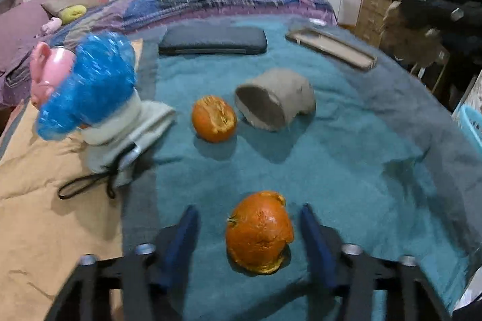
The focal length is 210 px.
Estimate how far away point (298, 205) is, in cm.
12.5
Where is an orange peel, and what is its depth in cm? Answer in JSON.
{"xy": [260, 233], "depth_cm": 9.0}
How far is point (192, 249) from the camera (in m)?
0.102
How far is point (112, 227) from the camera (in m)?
0.109
